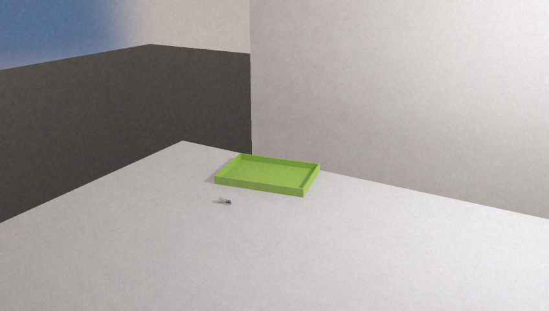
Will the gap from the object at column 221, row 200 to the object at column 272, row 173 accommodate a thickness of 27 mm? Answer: Yes.
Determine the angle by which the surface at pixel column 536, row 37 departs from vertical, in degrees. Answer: Around 0°.
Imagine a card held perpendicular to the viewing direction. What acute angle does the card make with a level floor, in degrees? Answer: Around 68°.
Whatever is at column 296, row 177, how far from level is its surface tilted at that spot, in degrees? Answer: Around 0°.
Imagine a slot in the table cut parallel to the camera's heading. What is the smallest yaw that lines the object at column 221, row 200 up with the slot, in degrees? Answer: Around 67°.
